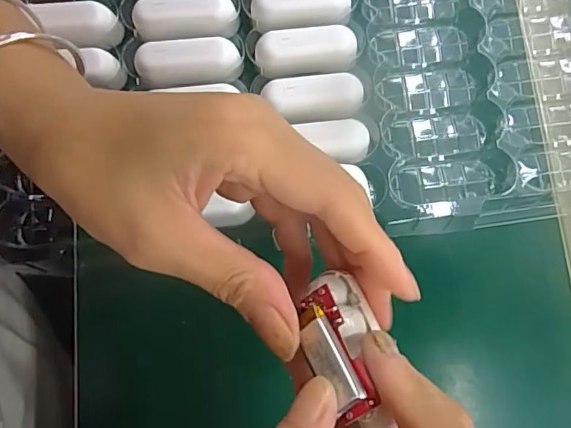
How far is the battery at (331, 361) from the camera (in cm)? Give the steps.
Edge pixels: (303, 308), (357, 417)
True size ≈ 4.0 cm
Size in the image = √((357 − 303)² + (417 − 308)²) = 122 px
Focal length ≈ 510 px
Depth = focal length × true size / size in the image = 510 × 4.0 / 122 = 16.7 cm
